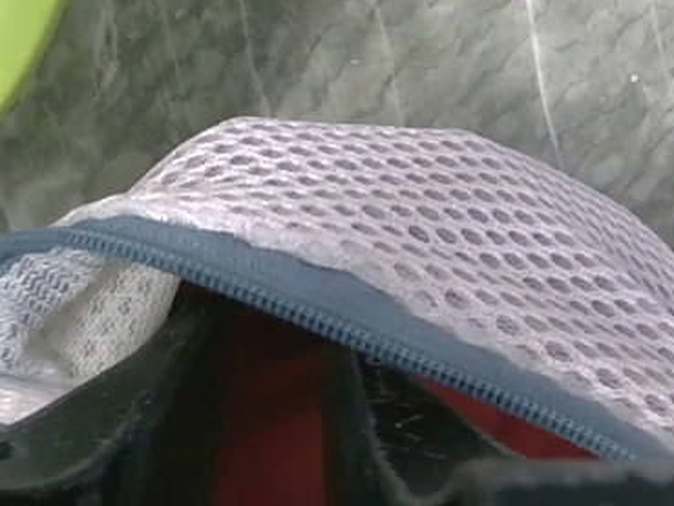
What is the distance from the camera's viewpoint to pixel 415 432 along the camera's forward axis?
84mm

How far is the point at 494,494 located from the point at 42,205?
0.598ft

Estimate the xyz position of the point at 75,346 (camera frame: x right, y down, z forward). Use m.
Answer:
(-0.048, 0.017, 0.143)

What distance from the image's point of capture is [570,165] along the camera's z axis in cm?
21.3

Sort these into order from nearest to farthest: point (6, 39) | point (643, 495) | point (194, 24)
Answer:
point (643, 495), point (6, 39), point (194, 24)

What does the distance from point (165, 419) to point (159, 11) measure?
13.2 cm

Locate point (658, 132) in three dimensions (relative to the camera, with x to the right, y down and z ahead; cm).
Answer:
(8.7, -3.3, 21.6)

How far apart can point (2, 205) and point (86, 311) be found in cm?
7.2

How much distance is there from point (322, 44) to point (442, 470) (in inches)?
5.78

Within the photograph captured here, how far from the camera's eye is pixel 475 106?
0.208 meters

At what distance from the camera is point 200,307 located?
0.133 meters

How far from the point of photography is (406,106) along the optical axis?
0.674 feet

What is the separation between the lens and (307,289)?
112mm

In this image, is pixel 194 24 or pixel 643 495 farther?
pixel 194 24

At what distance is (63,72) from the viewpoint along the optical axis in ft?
0.632

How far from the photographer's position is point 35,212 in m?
0.197

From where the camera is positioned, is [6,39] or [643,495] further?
[6,39]

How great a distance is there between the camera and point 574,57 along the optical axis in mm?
209

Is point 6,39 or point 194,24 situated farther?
point 194,24

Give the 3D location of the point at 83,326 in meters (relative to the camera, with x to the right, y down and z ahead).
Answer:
(-0.046, 0.013, 0.141)

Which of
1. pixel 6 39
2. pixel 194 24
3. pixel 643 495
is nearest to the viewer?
pixel 643 495

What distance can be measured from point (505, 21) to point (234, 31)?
0.070 m
